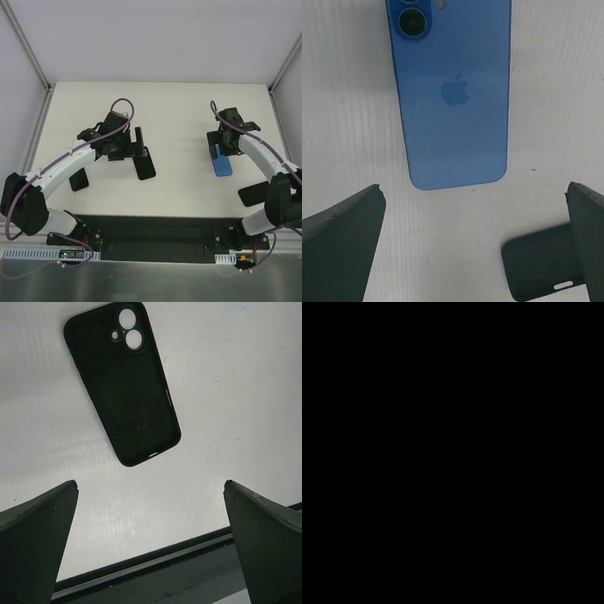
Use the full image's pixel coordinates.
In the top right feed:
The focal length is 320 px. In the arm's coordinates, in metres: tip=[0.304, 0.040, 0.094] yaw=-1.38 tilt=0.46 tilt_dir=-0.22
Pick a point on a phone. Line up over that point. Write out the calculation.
Phone: at (453, 92)
Going straight down, the gripper lands at: (454, 130)
Error right in the picture ≈ 0.000 m
Error up in the picture ≈ 0.026 m
Picture right, in the arm's axes = (cos(yaw), sin(yaw)) = (cos(-1.38), sin(-1.38)) = (0.190, -0.982)
Picture up, in the arm's axes = (-sin(yaw), cos(yaw)) = (0.982, 0.190)
Move = error right × picture right + error up × picture up = 0.000 × (0.190, -0.982) + 0.026 × (0.982, 0.190) = (0.026, 0.005) m
New position = tip + move = (0.304, 0.040) + (0.026, 0.005) = (0.330, 0.045) m
Length of the move = √(0.026² + 0.005²) = 0.026 m
Lined up before the move (within 0.02 m)? 0.026 ≥ 0.02, so no
